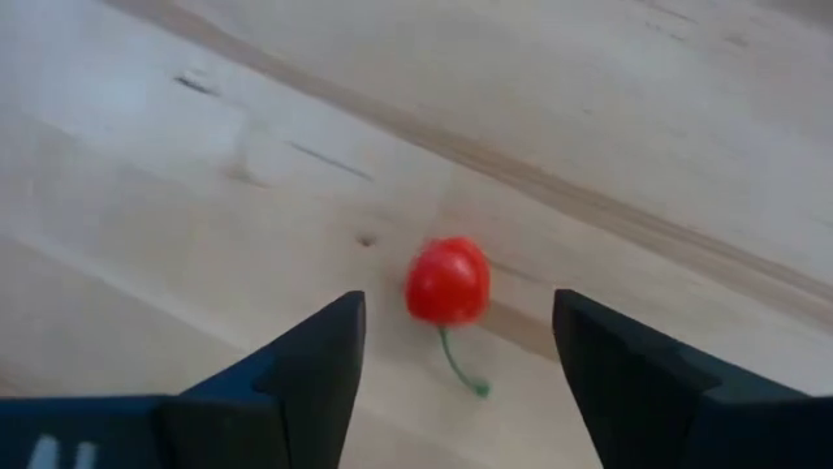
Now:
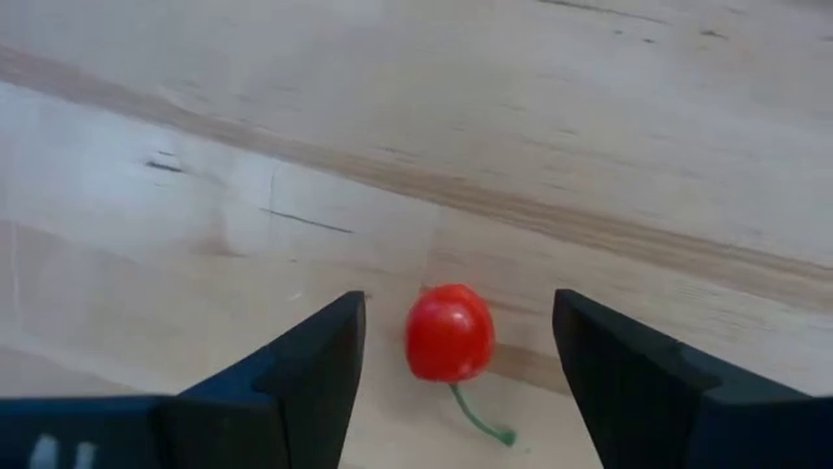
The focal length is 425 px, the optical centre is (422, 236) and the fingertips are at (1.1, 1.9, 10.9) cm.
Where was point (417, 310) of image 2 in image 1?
[421, 258]
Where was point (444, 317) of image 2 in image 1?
[447, 266]
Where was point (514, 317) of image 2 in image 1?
[506, 277]
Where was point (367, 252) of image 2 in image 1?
[381, 197]
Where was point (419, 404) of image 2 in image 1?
[409, 350]
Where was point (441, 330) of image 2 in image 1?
[442, 277]
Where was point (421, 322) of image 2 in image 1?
[424, 269]
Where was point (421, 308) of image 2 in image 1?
[425, 256]
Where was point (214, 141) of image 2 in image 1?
[247, 68]
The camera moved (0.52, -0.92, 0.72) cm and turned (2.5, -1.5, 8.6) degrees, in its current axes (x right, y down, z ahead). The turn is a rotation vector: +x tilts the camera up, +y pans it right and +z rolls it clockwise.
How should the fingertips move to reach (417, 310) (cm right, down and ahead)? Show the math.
Match in image 1: (421, 258)
Lens distortion: small
With the camera's turn undone = (421, 258) rotated by (-2.5, 1.5, -8.6) degrees = (437, 276)
Disparity in y = 276 - 310 = -34 px
Pixels from centre = 276 - 236 = 40 px
Depth = (focal length · move down - pixels from centre · move ahead) / disparity = (425 · (-0.92) - 40 · 0.72) / (-34) = (-391 - 28.8) / (-34) = -419.8 / (-34) = 12.3 cm
Right of the camera = (x - centre x) · depth / focal length = (417 - 422) · 12.3 / 425 = -0.1 cm
Down from the camera = (y - centre y) · depth / focal length = (310 - 236) · 12.3 / 425 = 2.1 cm
Offset = (right, down, depth) - fingertips = (-0.1, 2.1, 12.3) - (1.1, 1.9, 10.9) = (-1.2, 0.2, 1.4) cm
Would closing now pinch that exact spot? maybe
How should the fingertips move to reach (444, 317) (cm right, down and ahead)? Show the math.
Match in image 1: (447, 266)
Lens distortion: small
With the camera's turn undone = (447, 266) rotated by (-2.5, 1.5, -8.6) degrees = (464, 280)
Disparity in y = 280 - 317 = -37 px
Pixels from centre = 280 - 236 = 44 px
Depth = (focal length · move down - pixels from centre · move ahead) / disparity = (425 · (-0.92) - 44 · 0.72) / (-37) = (-391 - 31.68) / (-37) = -422.68 / (-37) = 11.4 cm
Right of the camera = (x - centre x) · depth / focal length = (444 - 422) · 11.4 / 425 = 0.6 cm
Down from the camera = (y - centre y) · depth / focal length = (317 - 236) · 11.4 / 425 = 2.2 cm
Offset = (right, down, depth) - fingertips = (0.6, 2.2, 11.4) - (1.1, 1.9, 10.9) = (-0.5, 0.3, 0.5) cm
Would closing now pinch that exact spot? yes
